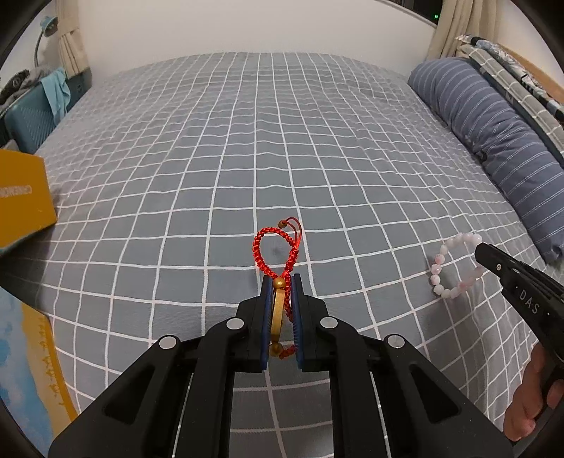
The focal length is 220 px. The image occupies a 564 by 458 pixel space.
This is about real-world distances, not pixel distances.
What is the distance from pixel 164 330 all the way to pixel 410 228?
0.964ft

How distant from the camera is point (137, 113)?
416 mm

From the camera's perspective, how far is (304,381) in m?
0.136

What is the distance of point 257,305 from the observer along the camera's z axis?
0.088 meters

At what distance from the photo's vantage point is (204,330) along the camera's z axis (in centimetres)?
15.6

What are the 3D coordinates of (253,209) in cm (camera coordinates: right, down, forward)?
(-2.9, -2.5, 24.0)

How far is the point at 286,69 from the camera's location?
0.574m

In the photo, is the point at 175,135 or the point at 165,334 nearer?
the point at 165,334

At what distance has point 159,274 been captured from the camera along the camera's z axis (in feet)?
0.594

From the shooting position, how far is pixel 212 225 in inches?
8.74

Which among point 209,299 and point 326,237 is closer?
point 209,299

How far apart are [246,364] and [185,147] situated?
34.5 cm

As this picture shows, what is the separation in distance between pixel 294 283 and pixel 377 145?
381 mm

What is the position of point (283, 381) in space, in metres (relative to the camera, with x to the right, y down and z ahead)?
(0.002, 0.113, 0.136)

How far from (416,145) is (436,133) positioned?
0.660ft

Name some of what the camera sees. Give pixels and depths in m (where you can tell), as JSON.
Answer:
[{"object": "teal suitcase", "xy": [32, 120]}, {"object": "blue striped pillow", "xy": [493, 141]}, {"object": "yellow box", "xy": [21, 196]}, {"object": "red braided bracelet", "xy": [272, 247]}, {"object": "bead bracelet", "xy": [441, 271]}, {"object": "grey checked bedsheet", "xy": [246, 158], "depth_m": 0.301}]

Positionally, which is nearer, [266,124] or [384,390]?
[384,390]

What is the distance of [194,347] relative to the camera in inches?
2.60
